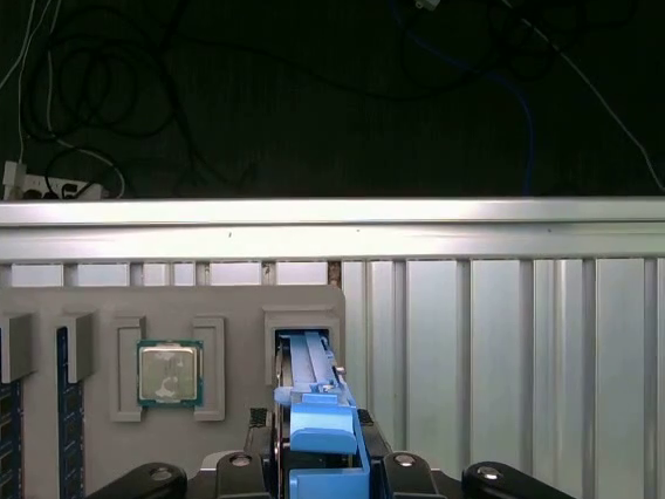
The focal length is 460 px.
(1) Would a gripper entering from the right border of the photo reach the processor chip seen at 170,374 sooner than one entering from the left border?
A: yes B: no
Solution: B
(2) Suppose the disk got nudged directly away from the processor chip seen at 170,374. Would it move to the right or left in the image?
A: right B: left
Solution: A
